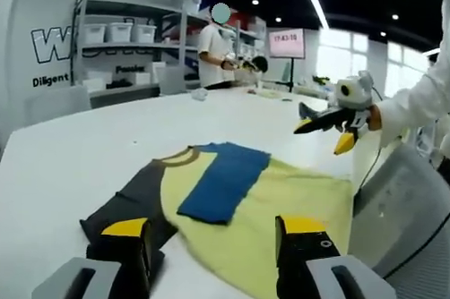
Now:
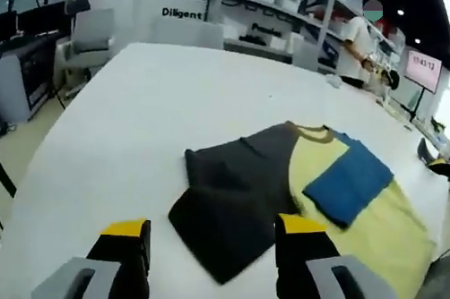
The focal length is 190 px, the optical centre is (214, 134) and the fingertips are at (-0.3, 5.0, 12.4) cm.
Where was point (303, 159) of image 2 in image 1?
[172, 186]
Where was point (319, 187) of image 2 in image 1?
[192, 202]
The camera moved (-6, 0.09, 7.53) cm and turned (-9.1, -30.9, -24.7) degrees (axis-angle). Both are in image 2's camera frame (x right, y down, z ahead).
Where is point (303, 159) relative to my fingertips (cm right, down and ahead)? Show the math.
Same point in image 1: (172, 186)
Lens distortion: too large to triangulate
Depth by eye ≈ 29.0 cm
Right of the camera ≈ 14.8 cm
Down from the camera ≈ 4.3 cm
From the fingertips = (right, down, depth) - fingertips = (14.8, 4.3, 29.0) - (-0.3, 5.0, 12.4) = (15.1, -0.7, 16.6) cm
Would the fingertips close on that exact spot? no
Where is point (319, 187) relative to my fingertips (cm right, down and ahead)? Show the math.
Same point in image 1: (192, 202)
Lens distortion: too large to triangulate
Depth by eye ≈ 23.8 cm
Right of the camera ≈ 15.2 cm
Down from the camera ≈ 7.8 cm
From the fingertips = (right, down, depth) - fingertips = (15.2, 7.8, 23.8) - (-0.3, 5.0, 12.4) = (15.5, 2.8, 11.4) cm
Would the fingertips close on that exact spot? no
